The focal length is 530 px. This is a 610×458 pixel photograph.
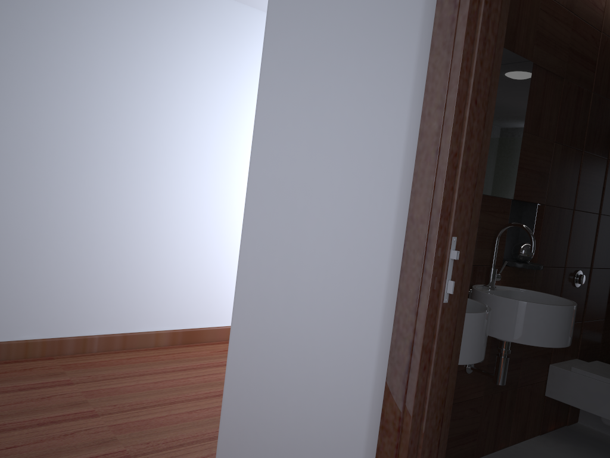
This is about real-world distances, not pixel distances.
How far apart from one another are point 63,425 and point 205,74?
2.37m

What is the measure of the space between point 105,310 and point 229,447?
6.65 feet

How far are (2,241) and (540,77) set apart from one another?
2997 millimetres

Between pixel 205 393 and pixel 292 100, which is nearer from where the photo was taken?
pixel 292 100

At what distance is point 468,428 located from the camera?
249 cm

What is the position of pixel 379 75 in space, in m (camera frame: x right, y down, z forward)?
(0.18, -0.37, 1.28)

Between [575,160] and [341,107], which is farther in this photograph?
[575,160]

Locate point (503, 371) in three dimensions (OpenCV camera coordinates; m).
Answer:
(0.85, 0.61, 2.28)

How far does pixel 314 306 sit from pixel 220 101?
105 inches

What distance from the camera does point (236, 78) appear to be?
3.82 m

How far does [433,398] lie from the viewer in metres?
1.10

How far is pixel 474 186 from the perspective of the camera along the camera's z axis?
43.3 inches

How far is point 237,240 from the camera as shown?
3.99 m

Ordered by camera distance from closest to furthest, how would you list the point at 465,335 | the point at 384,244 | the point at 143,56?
the point at 384,244, the point at 465,335, the point at 143,56

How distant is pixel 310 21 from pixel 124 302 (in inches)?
102

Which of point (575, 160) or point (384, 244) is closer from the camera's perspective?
point (384, 244)

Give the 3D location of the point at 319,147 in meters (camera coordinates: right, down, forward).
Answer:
(0.04, -0.22, 1.44)

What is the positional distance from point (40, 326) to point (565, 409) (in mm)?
3169

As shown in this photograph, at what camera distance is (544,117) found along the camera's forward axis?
257 cm

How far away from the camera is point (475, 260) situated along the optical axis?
2354 millimetres

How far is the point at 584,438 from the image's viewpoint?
3002 millimetres

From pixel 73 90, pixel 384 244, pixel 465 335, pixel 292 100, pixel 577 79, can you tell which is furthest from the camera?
pixel 73 90

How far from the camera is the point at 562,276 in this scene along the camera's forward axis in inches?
114
